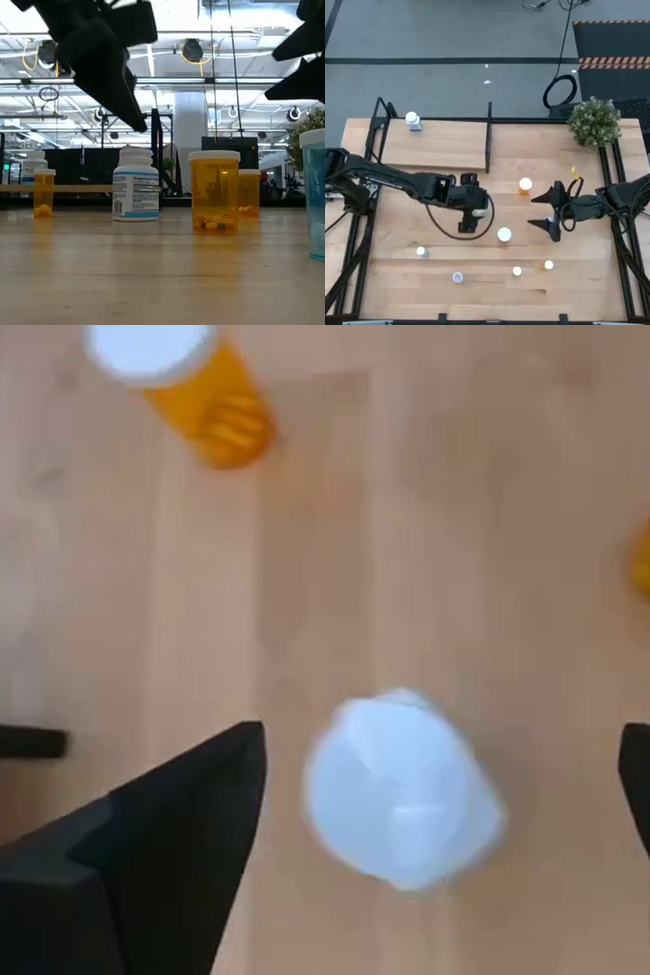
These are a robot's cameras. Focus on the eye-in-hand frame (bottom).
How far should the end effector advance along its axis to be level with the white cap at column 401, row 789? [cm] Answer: 1.4
